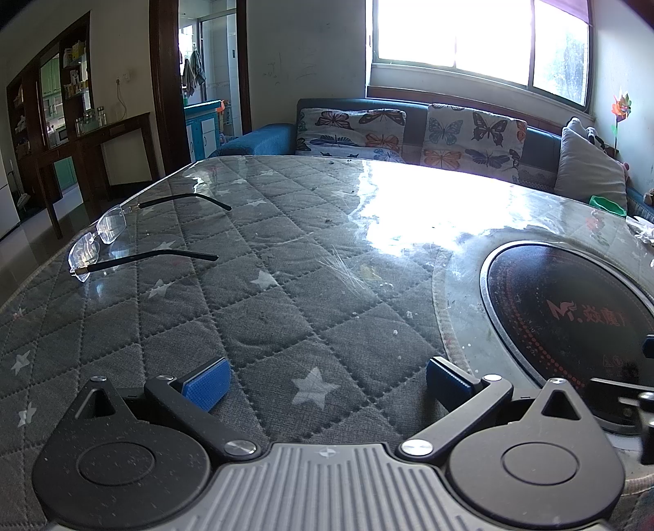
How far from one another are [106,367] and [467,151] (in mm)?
1775

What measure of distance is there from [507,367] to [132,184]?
118.76 inches

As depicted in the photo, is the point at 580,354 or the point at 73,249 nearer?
the point at 580,354

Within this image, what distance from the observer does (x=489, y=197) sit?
38.2 centimetres

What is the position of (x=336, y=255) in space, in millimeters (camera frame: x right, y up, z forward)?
(5, 26, 252)

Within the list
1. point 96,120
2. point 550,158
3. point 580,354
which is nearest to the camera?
point 580,354

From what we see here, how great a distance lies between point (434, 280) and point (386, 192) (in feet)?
0.610

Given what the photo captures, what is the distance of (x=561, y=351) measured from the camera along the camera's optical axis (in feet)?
0.544

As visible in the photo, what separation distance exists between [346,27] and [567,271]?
1927 mm

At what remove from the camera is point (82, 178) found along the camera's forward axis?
2084mm

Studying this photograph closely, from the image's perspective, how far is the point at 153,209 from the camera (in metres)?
0.348

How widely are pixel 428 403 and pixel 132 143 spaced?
2.856 m

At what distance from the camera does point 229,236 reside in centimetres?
28.0

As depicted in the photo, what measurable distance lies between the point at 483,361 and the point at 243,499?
0.163 meters

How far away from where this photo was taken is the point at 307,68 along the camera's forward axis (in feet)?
5.071

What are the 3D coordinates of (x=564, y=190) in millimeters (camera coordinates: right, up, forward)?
(1407, 577, 1353)

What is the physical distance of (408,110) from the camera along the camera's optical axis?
4.914ft

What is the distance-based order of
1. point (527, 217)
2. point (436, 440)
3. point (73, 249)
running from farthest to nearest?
point (527, 217) > point (73, 249) > point (436, 440)

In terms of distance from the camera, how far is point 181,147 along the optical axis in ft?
7.208

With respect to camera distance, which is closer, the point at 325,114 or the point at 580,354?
the point at 580,354

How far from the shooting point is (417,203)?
347 millimetres

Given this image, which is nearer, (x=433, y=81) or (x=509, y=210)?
(x=509, y=210)

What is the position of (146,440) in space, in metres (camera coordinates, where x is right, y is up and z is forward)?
(-0.043, -0.036, 0.055)
